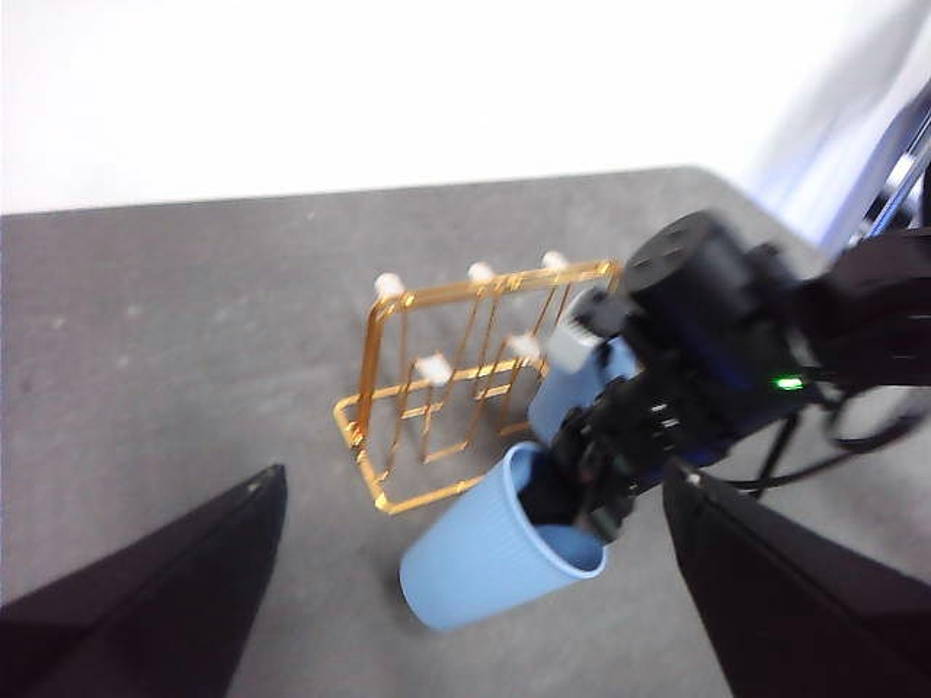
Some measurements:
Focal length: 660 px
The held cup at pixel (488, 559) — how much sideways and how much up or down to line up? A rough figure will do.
You'd go 0in to the right and 7in down.
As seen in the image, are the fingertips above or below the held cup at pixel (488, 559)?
In the image, the fingertips are above the held cup at pixel (488, 559).
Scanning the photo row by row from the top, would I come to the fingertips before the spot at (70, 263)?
No.
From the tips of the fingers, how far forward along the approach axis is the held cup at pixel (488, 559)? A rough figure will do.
I'd say 7in.
